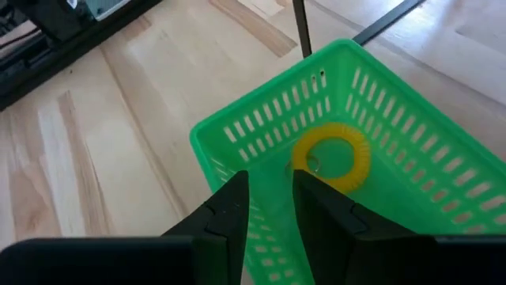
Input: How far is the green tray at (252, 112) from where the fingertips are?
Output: 6.3 cm
